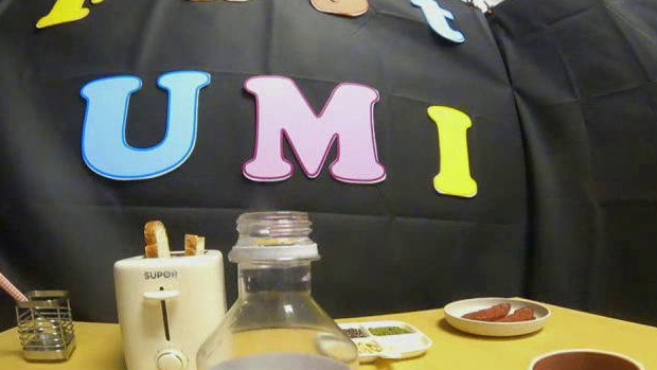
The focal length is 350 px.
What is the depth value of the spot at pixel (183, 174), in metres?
0.687 m

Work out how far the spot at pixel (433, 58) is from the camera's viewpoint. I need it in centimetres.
107.0 cm

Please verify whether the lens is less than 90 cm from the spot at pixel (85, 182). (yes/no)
Yes

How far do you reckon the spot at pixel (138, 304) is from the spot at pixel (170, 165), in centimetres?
45.1 cm

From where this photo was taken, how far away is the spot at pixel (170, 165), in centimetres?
68.1 cm

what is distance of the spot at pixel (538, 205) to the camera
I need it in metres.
1.061 m

